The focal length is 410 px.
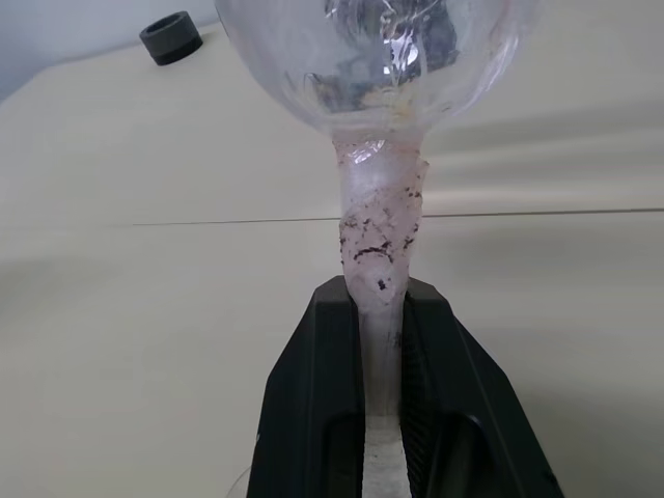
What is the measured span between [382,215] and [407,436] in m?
0.040

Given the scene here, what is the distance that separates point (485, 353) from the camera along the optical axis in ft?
0.218

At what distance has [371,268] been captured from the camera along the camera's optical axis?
7.3cm

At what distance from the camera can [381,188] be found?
0.237ft

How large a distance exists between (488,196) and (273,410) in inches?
5.88

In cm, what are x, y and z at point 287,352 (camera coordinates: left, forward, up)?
(0.6, 6.6, -1.7)

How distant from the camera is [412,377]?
0.070 m

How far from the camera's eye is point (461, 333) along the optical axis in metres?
0.069

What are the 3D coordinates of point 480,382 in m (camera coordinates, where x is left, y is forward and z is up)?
(-0.024, 0.063, -0.021)

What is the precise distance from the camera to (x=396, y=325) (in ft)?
0.248

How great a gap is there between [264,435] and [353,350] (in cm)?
1.8

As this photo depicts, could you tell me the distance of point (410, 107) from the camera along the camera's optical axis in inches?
3.07

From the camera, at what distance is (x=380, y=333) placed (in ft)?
0.247

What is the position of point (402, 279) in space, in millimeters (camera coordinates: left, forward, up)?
(-13, 74, -5)

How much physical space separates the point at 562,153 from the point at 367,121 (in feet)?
0.484

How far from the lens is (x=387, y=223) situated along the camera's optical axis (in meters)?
0.072

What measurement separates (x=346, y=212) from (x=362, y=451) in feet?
0.128

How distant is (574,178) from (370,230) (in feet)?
0.463
